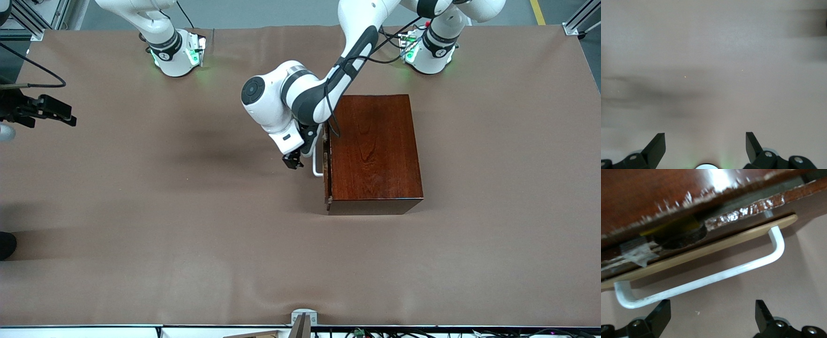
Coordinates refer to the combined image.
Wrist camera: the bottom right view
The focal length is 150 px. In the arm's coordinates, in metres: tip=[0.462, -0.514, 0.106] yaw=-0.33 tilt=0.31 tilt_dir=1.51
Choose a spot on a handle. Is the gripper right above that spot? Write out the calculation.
Handle: at (713, 277)
Spot straight below the gripper: (721, 297)
Offset right in the picture ≈ 0.006 m (measured in the arm's xy plane; from this camera angle, the point appears left of the landing spot)
Offset up in the picture ≈ 0.033 m
Picture right, in the arm's axes = (cos(yaw), sin(yaw)) = (cos(-0.33), sin(-0.33)) = (0.946, -0.324)
Picture up, in the arm's axes = (-sin(yaw), cos(yaw)) = (0.324, 0.946)
Move = offset right × picture right + offset up × picture up = 0.006 × (0.946, -0.324) + 0.033 × (0.324, 0.946) = (0.016, 0.029) m
Goal = tip + move = (0.462, -0.514) + (0.016, 0.029) = (0.478, -0.485) m
Length of the move = √(0.016² + 0.029²) = 0.033 m
Lined up (within 0.02 m)? 0.033 ≥ 0.02, so no
